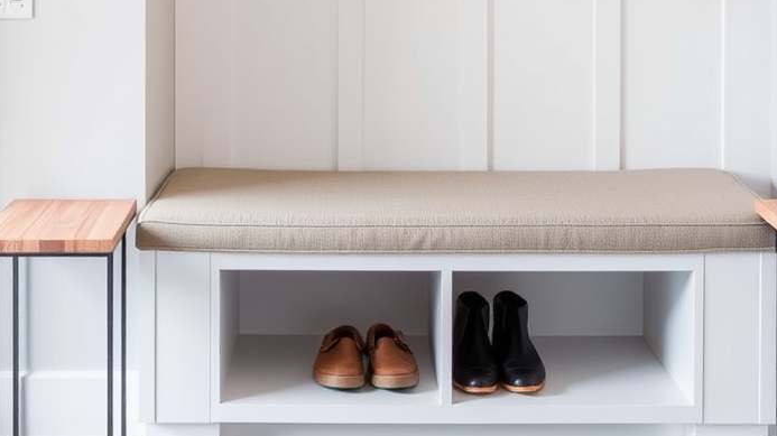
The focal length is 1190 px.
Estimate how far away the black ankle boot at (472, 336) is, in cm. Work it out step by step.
Edges: (468, 290), (476, 395)
Actual size across the view ≈ 22.1 cm
Size in the image = sqrt((476 - 468)^2 + (395 - 290)^2) = 105 px
Depth = focal length * actual size / size in the image = 1190 * 22.1 / 105 = 250.5 cm
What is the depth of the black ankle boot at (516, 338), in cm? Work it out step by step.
Edges: (504, 290), (525, 394)
Actual size across the view ≈ 22.5 cm
Size in the image = sqrt((525 - 504)^2 + (394 - 290)^2) = 106 px
Depth = focal length * actual size / size in the image = 1190 * 22.5 / 106 = 252.6 cm
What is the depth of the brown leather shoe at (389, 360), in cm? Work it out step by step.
Edges: (386, 324), (386, 389)
Actual size across the view ≈ 13.5 cm
Size in the image = 389 - 324 = 65 px
Depth = focal length * actual size / size in the image = 1190 * 13.5 / 65 = 247.2 cm
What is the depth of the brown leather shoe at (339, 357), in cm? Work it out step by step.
Edges: (341, 325), (341, 390)
Actual size across the view ≈ 13.5 cm
Size in the image = 390 - 325 = 65 px
Depth = focal length * actual size / size in the image = 1190 * 13.5 / 65 = 247.2 cm
